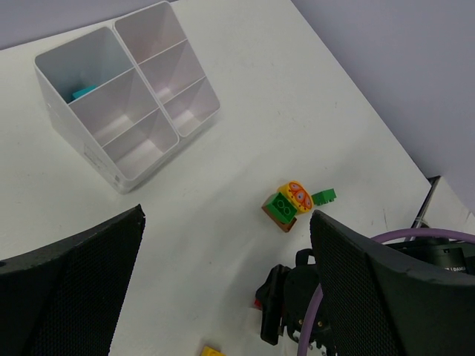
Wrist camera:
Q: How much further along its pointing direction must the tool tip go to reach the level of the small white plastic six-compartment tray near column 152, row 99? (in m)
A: About 0.234 m along the axis.
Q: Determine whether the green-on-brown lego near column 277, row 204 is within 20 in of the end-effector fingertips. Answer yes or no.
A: yes
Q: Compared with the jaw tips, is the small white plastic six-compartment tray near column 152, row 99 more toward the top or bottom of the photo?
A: The small white plastic six-compartment tray near column 152, row 99 is closer to the top edge than the jaw tips.
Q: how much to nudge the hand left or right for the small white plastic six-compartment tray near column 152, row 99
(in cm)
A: Roughly 10.5 cm left.
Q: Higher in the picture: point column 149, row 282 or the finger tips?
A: In the picture, the finger tips appear higher than point column 149, row 282.
